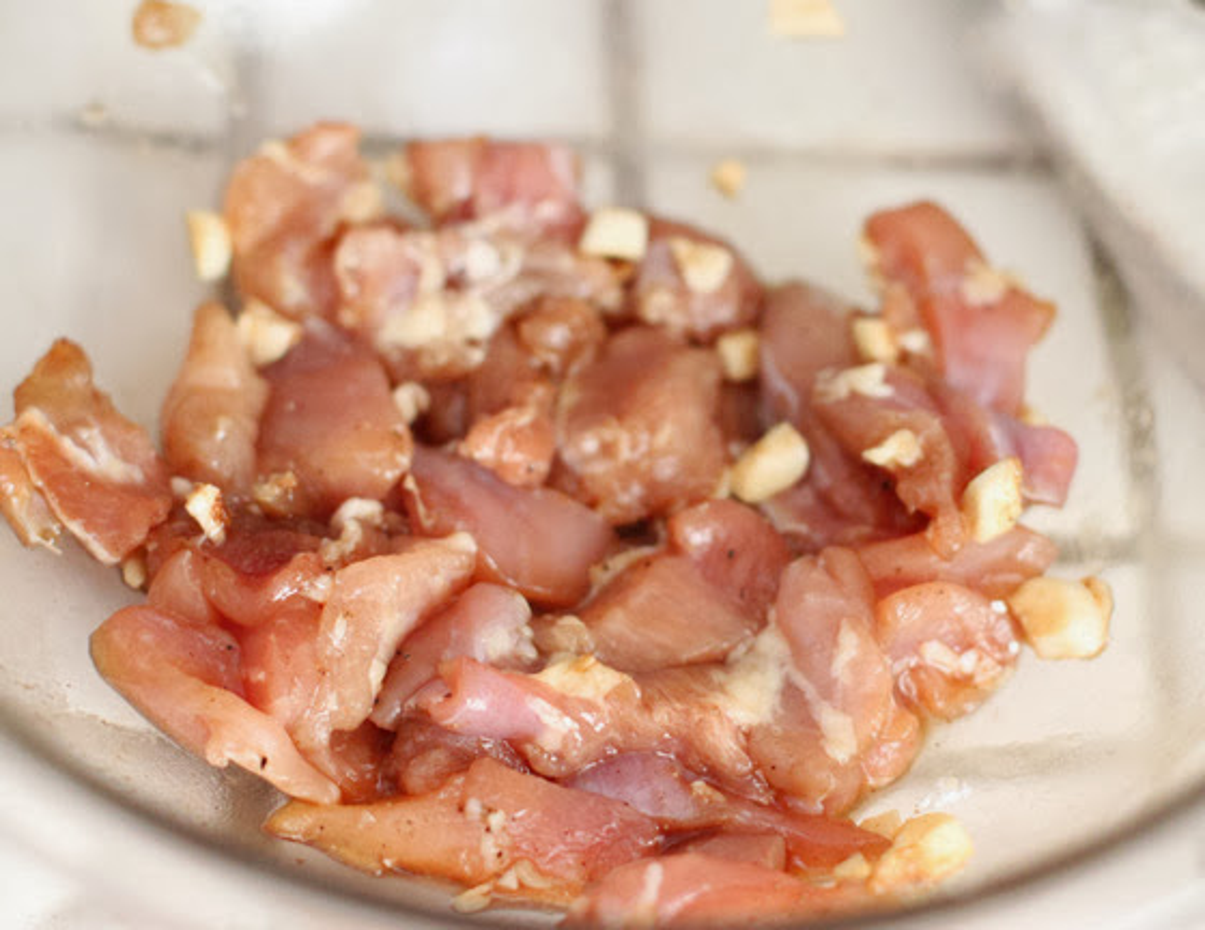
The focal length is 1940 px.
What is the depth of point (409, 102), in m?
0.338
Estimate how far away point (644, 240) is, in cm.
31.3
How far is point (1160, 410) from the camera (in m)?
0.296
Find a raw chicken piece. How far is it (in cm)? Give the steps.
Pixel: (483, 832)
Opposite edges: (267, 827), (659, 836)
Span in the image = √((659 - 267)² + (836 - 827)²) = 392 px
Physical span ≈ 5.0 cm
Distance = focal length × physical span / span in the image = 1940 × 5.0 / 392 = 24.7 cm
